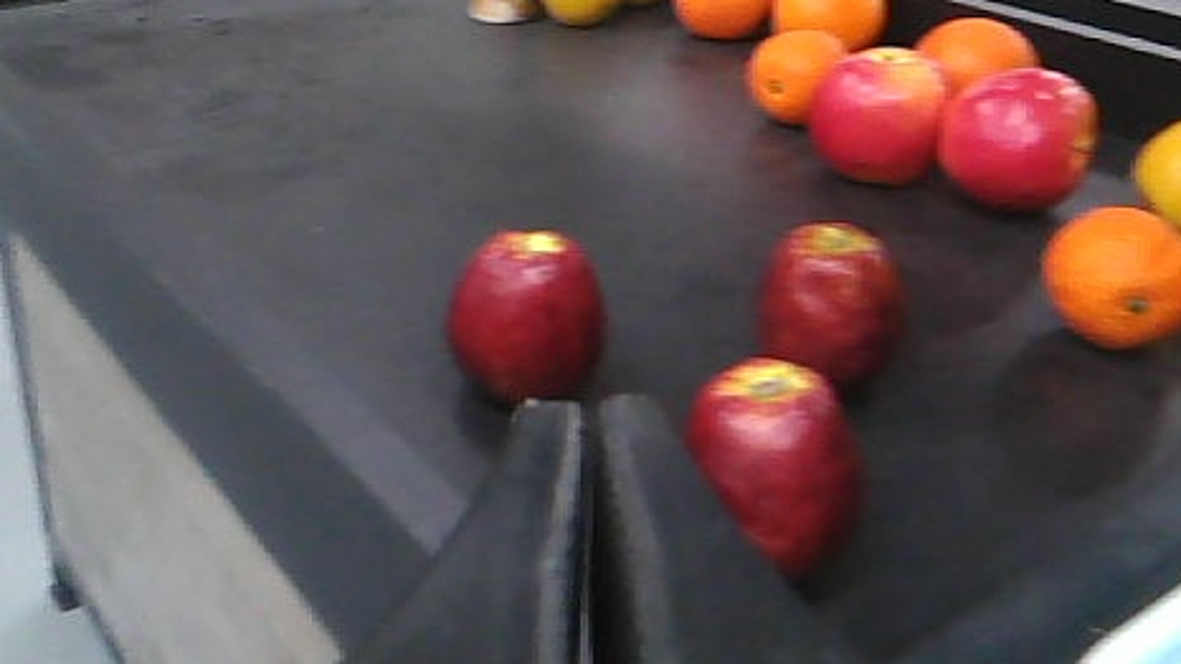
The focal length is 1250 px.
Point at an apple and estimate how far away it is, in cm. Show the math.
Position in the image: (528, 307)
Edges: (447, 318), (604, 318)
Apparent span = 604 - 447 = 157 px
Physical span ≈ 7.5 cm
Depth = focal length · physical span / apparent span = 1250 · 7.5 / 157 = 59.7 cm
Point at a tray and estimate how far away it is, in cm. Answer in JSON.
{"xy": [247, 120], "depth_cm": 96.3}
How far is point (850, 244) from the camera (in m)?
0.603
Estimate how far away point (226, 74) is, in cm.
105.3
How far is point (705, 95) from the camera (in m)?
1.038
